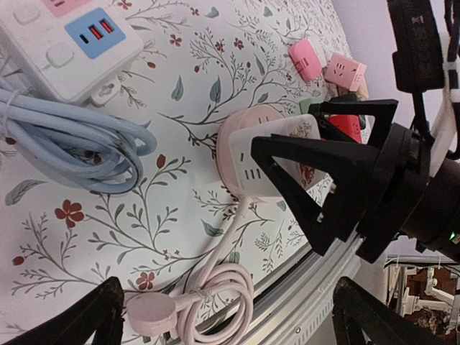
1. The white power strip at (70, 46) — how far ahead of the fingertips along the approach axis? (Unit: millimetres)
79mm
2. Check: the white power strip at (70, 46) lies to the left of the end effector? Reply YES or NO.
YES
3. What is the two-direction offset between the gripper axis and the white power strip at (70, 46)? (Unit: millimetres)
100mm to the left; 107mm up
